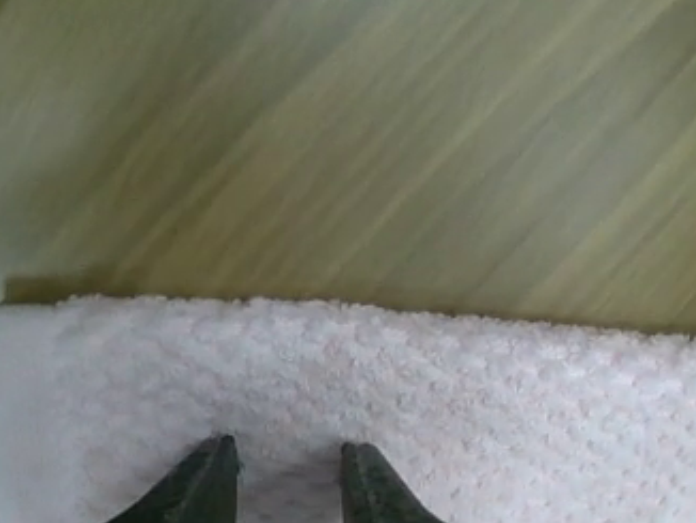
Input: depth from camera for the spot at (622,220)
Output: I'd say 15.5cm.
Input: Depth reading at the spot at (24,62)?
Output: The spot at (24,62) sits about 13.1cm away.
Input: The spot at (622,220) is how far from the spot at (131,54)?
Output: About 9.0cm.
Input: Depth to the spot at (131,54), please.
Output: The spot at (131,54) sits about 13.3cm away.
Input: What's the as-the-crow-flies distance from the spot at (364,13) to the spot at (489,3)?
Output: Straight line: 2.1cm.
